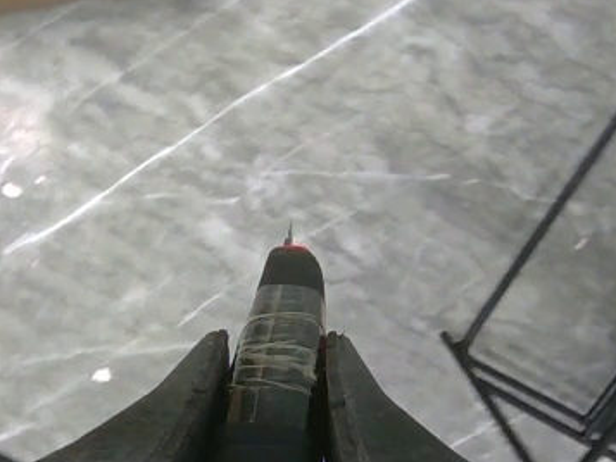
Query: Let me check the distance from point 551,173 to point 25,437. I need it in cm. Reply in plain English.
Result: They're about 31.5cm apart.
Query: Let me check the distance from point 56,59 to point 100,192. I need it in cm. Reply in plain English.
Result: They're about 6.4cm apart.
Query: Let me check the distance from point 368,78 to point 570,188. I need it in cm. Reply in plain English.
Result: They're about 12.0cm apart.
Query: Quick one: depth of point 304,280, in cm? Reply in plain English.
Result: 16.8cm or so.
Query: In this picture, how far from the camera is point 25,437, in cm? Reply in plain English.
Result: Somewhere near 36.5cm.
